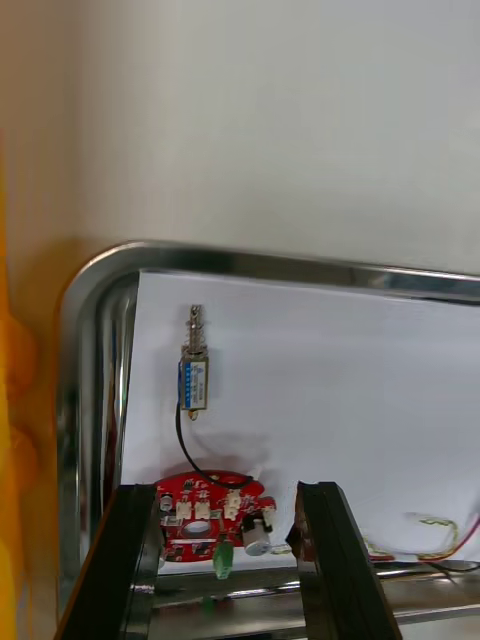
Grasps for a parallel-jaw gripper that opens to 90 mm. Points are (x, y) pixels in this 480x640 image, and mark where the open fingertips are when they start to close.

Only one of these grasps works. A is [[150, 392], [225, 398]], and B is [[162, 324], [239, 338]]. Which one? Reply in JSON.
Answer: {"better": "A", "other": "slips"}

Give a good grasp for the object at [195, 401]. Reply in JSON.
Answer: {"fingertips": [[157, 355], [227, 356]]}

